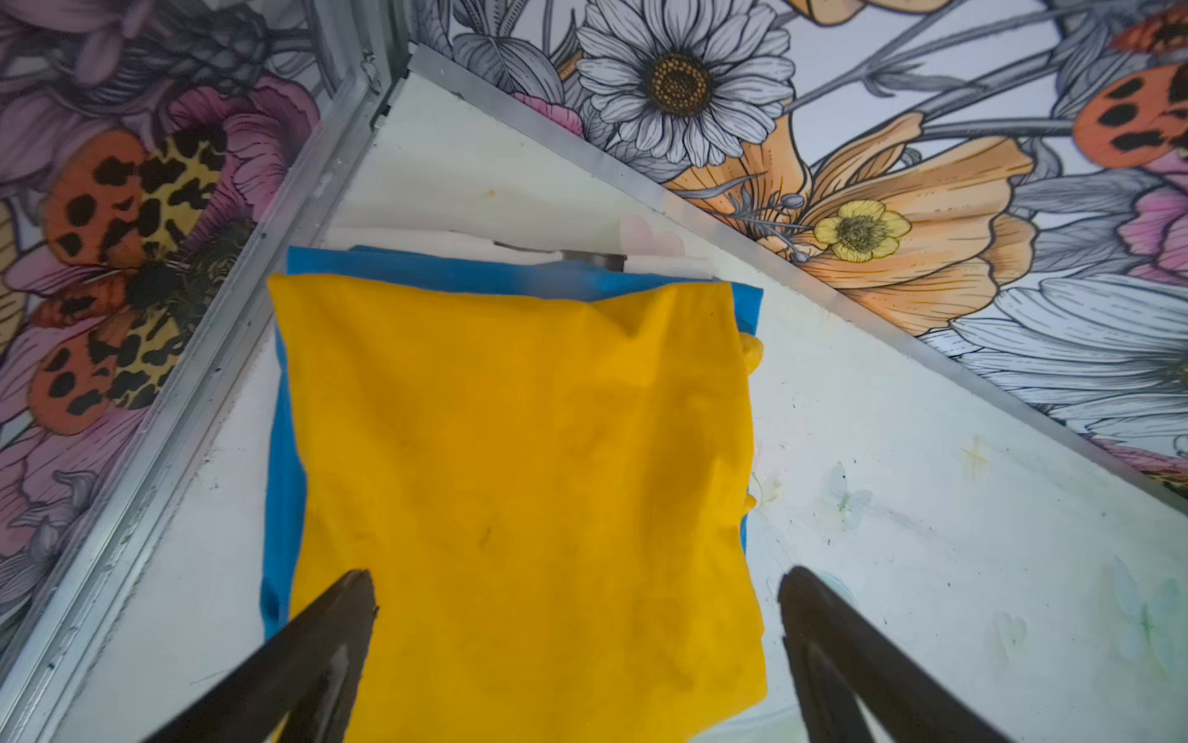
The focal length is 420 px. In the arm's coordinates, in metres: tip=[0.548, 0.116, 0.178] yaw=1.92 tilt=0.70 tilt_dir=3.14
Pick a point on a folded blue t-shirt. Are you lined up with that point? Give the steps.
Folded blue t-shirt: pixel (450, 270)
Going straight down, the gripper lands at: (514, 521)
Error right in the picture ≈ -0.033 m
Error up in the picture ≈ 0.114 m
Picture right, in the arm's axes = (cos(yaw), sin(yaw)) = (cos(1.92), sin(1.92)) = (-0.342, 0.940)
Picture up, in the arm's axes = (-sin(yaw), cos(yaw)) = (-0.940, -0.342)
Move = error right × picture right + error up × picture up = -0.033 × (-0.342, 0.940) + 0.114 × (-0.940, -0.342) = (-0.096, -0.070) m
New position = tip + move = (0.548, 0.116) + (-0.096, -0.070) = (0.452, 0.046) m
Distance to move = √((-0.096)² + (-0.070)²) = 0.119 m
Lined up (within 0.02 m)? 0.119 ≥ 0.02, so no
